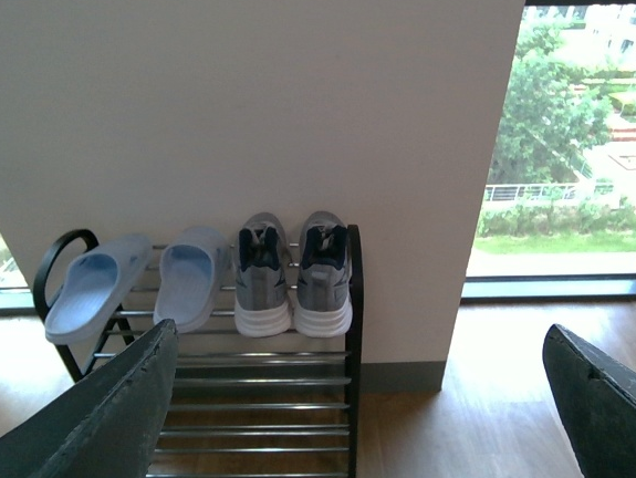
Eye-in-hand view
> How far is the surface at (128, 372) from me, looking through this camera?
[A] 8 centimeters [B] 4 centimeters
[A]
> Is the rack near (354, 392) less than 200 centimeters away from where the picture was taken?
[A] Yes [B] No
[A]
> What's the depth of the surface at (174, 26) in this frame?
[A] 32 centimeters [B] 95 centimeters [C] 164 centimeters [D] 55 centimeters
[D]
